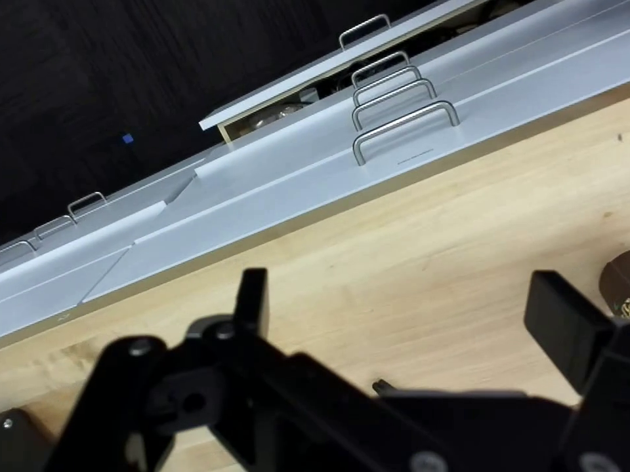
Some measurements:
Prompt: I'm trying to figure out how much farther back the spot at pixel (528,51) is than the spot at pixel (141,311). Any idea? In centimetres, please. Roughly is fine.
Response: Approx. 15 cm.

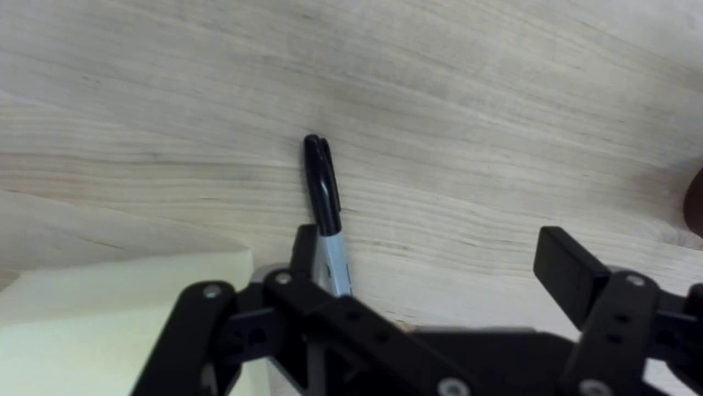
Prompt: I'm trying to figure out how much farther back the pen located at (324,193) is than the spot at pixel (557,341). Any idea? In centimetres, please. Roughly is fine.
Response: Approx. 10 cm.

